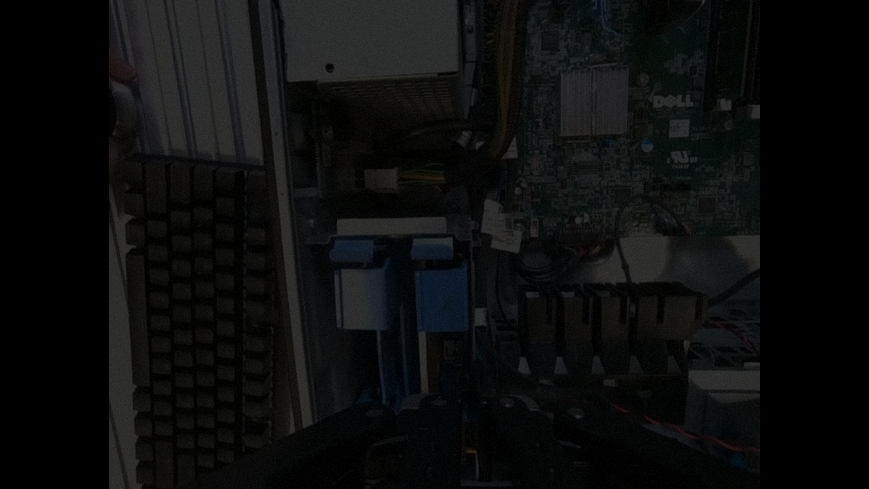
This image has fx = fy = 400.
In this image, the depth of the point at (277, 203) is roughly 0.15 m.
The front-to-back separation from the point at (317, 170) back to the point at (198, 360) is 0.15 m.
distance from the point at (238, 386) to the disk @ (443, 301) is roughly 0.25 m
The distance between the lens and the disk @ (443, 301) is 0.17 m.
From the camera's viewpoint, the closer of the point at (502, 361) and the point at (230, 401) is the point at (502, 361).
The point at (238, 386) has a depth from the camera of 0.33 m.
